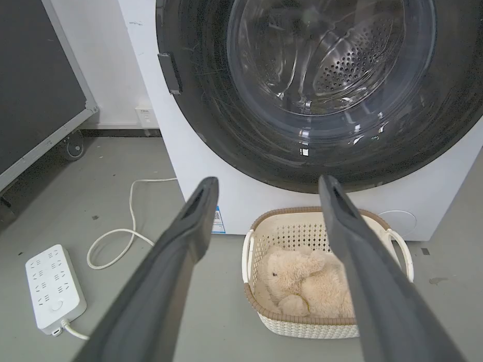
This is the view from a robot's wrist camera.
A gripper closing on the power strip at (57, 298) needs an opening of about four inches.
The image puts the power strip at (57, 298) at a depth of twenty-three inches.
